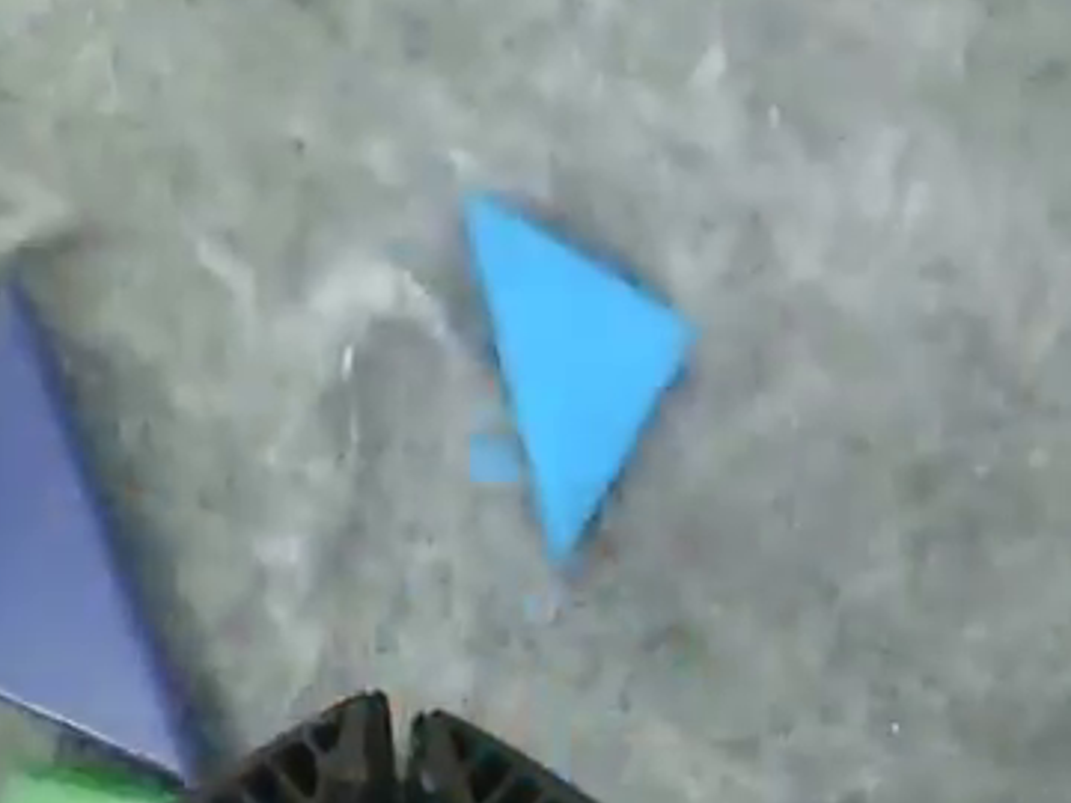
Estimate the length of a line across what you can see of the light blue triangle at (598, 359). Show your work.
Physical size ~ 2.4 cm
Opposite edges: (508, 382), (692, 335)
Apparent size = sqrt((692 - 508)**2 + (382 - 335)**2) = 190 px
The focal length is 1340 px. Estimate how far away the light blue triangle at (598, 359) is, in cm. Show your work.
Depth = focal length * physical size / apparent size = 1340 * 2.4 / 190 = 16.9 cm
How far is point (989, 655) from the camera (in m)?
0.177
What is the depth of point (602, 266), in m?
0.177
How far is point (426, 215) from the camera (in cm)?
17.7
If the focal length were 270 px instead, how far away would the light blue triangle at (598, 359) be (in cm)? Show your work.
Depth = focal length * physical size / apparent size = 270 * 2.4 / 190 = 3.4 cm
